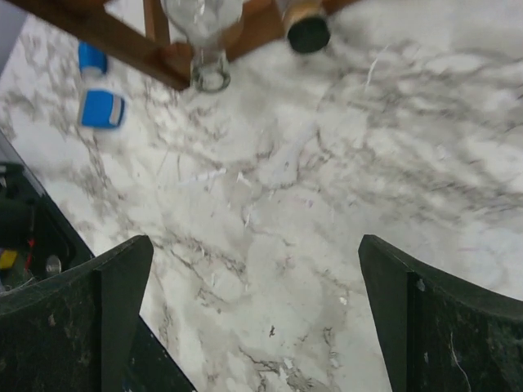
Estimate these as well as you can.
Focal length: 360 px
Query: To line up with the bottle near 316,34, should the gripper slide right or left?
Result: right
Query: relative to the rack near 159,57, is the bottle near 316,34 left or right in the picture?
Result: right
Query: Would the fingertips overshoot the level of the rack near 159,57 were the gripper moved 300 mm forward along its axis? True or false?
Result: true
